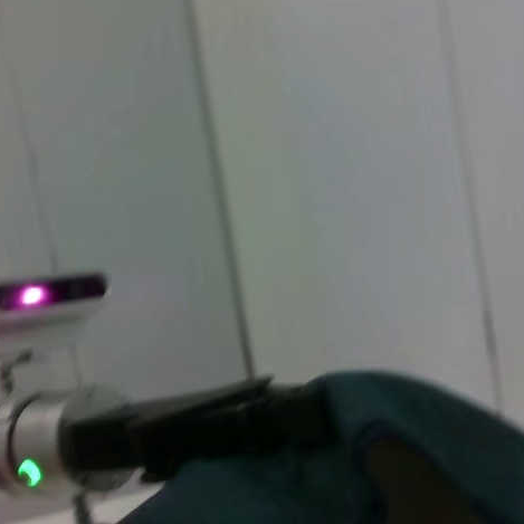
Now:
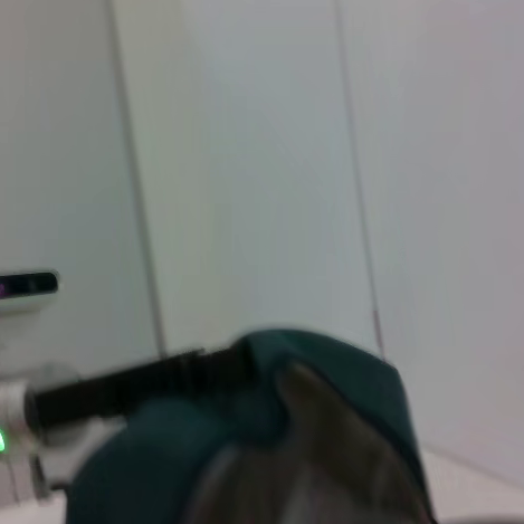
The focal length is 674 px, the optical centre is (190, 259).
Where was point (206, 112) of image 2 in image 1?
[300, 92]
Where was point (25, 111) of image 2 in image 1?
[108, 91]
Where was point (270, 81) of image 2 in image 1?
[376, 57]
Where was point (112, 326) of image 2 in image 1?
[194, 318]
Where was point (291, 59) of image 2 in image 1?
[401, 32]
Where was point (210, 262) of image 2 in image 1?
[300, 257]
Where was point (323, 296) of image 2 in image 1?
[431, 308]
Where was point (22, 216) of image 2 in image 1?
[105, 201]
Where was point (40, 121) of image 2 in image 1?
[124, 102]
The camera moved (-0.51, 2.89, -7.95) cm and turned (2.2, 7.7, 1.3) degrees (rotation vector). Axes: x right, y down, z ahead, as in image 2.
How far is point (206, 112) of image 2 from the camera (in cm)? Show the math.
Same point in image 1: (300, 92)
Lens distortion: small
With the camera's turn undone = (300, 92) rotated by (-2.2, -7.7, -1.3) degrees = (204, 120)
Parallax in y = 120 - 112 = 8 px, too small to triangulate
Depth ~ 97.6 cm
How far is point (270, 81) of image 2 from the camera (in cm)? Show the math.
Same point in image 1: (376, 57)
Lens distortion: small
With the camera's turn undone = (376, 57) rotated by (-2.2, -7.7, -1.3) degrees = (276, 87)
Parallax in x = 276 - 270 = 6 px, too small to triangulate
Depth ~ 80.3 cm
